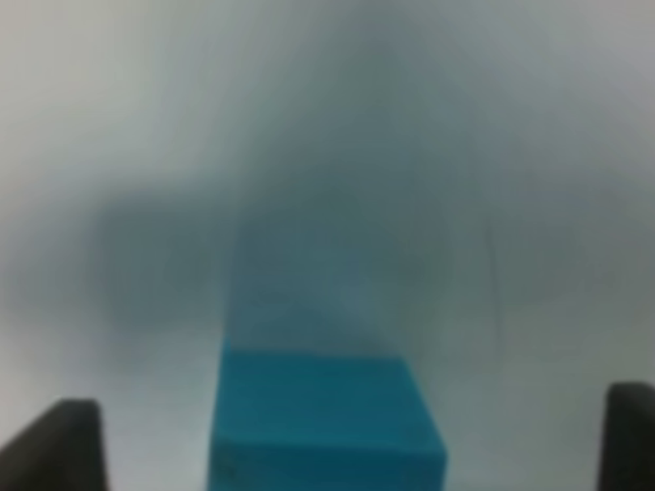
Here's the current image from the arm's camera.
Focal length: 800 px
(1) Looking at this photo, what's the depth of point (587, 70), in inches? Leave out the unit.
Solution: 5.8
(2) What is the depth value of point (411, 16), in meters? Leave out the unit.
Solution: 0.142
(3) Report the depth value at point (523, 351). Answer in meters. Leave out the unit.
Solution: 0.158
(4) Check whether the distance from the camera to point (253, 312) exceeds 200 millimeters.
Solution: no
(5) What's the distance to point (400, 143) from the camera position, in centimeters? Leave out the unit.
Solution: 14.9
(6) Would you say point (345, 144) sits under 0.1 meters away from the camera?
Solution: no
